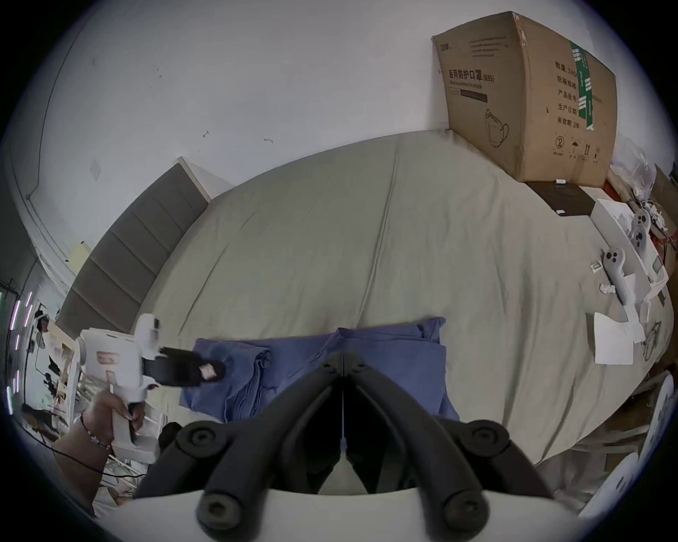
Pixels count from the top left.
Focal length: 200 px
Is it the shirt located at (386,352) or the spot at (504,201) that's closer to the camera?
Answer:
the shirt located at (386,352)
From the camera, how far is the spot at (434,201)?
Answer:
426 millimetres
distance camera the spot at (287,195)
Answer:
688 millimetres
